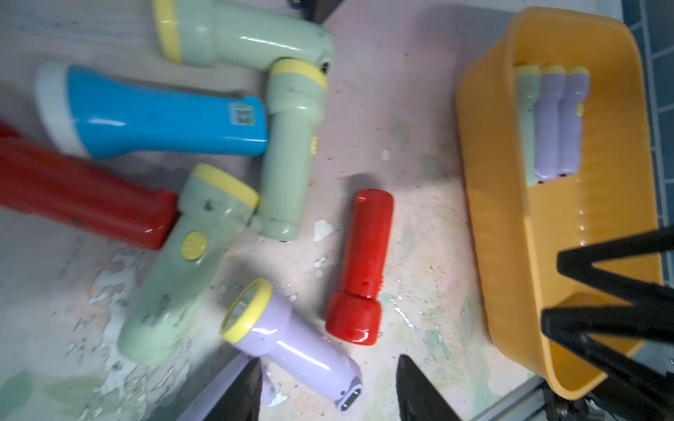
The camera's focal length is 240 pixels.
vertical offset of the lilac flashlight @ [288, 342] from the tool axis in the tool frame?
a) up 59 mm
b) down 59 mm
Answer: b)
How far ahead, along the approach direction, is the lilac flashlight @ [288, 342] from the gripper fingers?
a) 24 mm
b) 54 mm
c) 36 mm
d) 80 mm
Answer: b)
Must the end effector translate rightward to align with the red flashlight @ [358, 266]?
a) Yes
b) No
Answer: a)
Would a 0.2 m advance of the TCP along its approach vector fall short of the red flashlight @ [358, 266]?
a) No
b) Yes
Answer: a)
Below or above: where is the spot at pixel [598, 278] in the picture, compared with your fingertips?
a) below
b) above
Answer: b)
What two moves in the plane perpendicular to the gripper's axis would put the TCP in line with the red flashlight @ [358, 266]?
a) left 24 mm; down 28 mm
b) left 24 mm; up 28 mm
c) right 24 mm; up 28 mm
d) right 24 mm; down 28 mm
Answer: d)
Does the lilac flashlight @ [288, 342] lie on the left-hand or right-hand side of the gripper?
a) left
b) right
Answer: a)
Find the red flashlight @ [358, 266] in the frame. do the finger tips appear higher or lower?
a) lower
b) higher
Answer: a)
